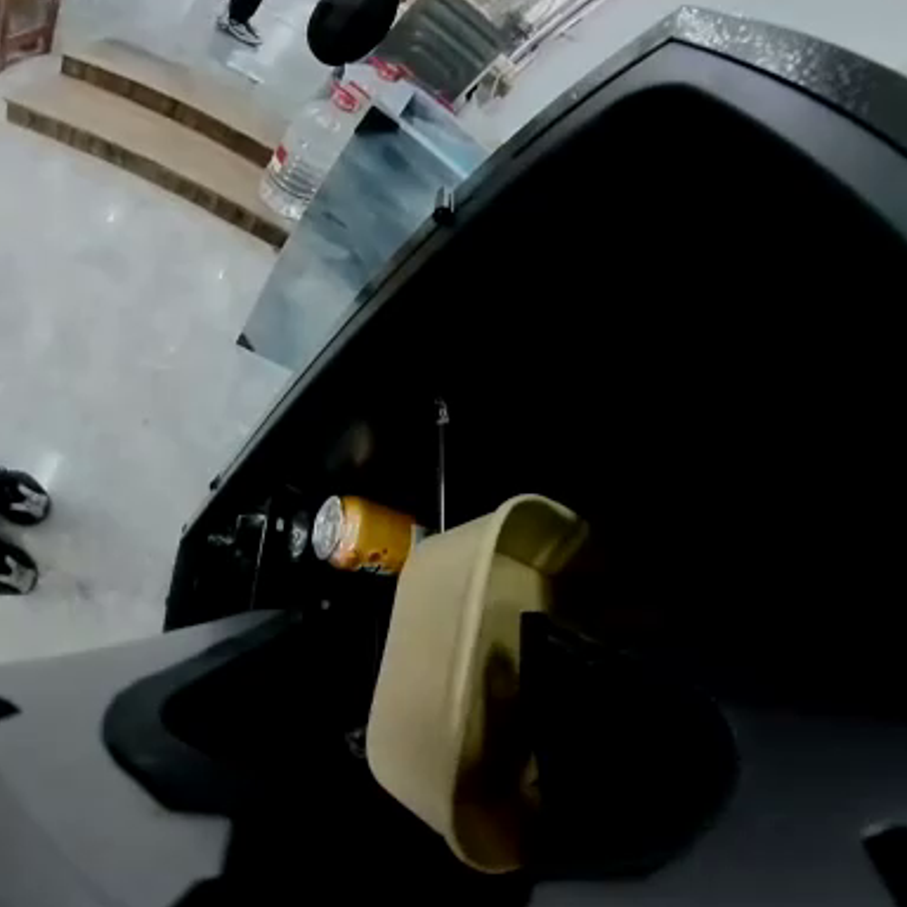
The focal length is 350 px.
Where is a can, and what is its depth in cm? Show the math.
Pixel: (364, 539)
Opposite edges: (353, 569), (370, 501)
Apparent span = √((370 - 353)² + (569 - 501)²) = 70 px
Real span ≈ 5.8 cm
Depth = focal length · real span / apparent span = 350 · 5.8 / 70 = 29.0 cm
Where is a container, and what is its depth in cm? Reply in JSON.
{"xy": [466, 584], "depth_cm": 9.0}
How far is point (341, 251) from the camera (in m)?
0.75
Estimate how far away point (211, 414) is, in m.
0.92
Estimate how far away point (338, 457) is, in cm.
25.1
